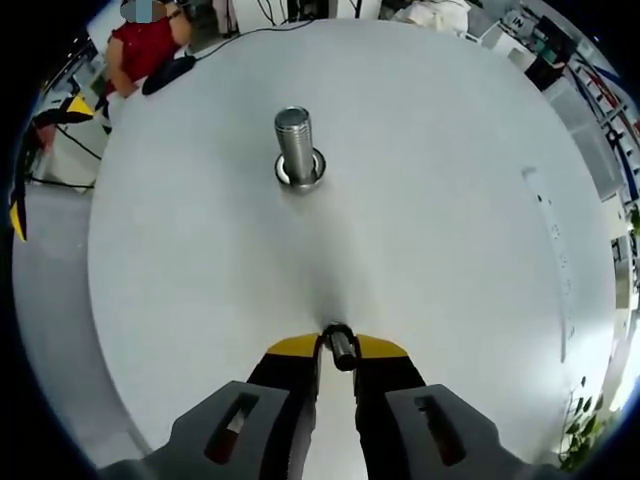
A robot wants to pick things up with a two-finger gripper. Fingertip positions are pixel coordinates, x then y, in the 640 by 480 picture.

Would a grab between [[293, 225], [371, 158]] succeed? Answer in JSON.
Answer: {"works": false, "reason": "misses"}

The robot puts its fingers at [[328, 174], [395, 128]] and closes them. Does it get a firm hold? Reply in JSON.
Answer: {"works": false, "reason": "misses"}

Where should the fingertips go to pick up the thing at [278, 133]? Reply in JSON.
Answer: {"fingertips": [[264, 155], [328, 144]]}

